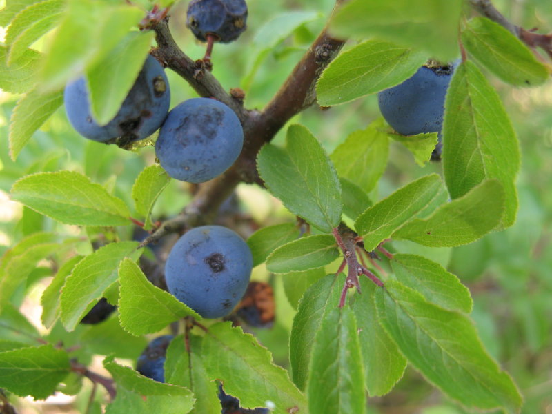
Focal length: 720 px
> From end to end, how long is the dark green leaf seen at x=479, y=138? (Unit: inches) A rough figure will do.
1
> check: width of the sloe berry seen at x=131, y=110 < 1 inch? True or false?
true
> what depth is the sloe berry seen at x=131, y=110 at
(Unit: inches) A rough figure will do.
4
